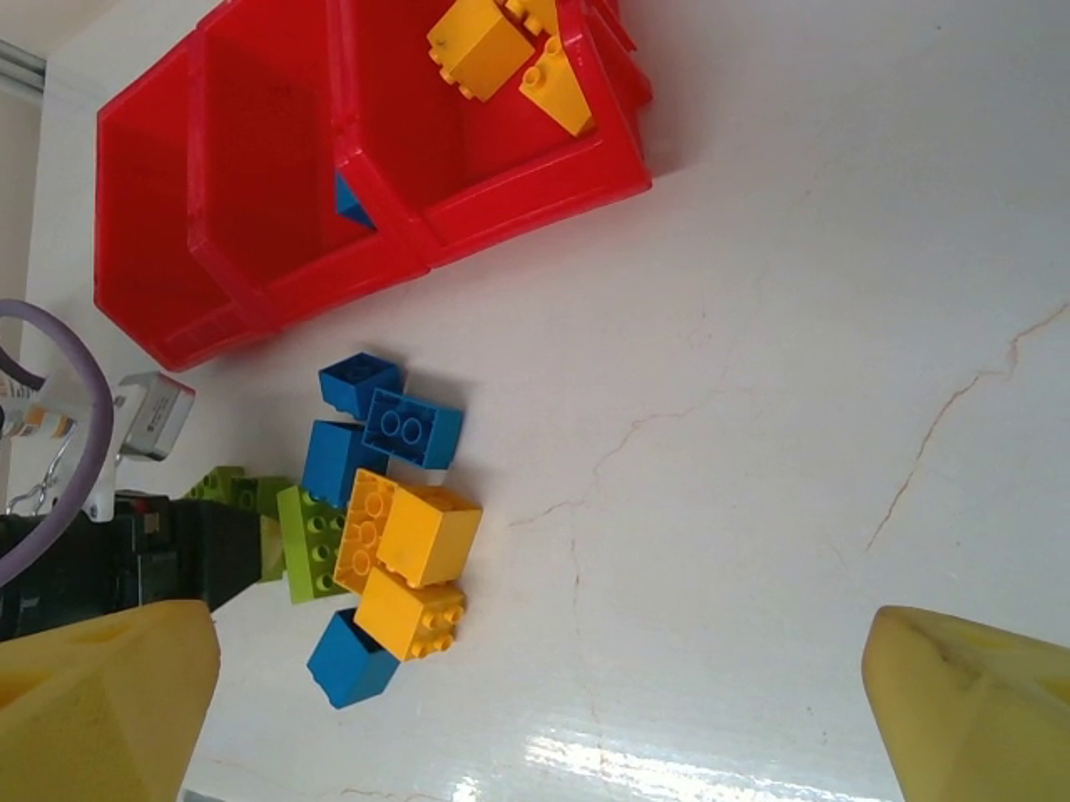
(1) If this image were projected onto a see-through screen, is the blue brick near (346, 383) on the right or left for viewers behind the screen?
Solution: Right
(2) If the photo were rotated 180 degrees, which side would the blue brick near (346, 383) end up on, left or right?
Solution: Right
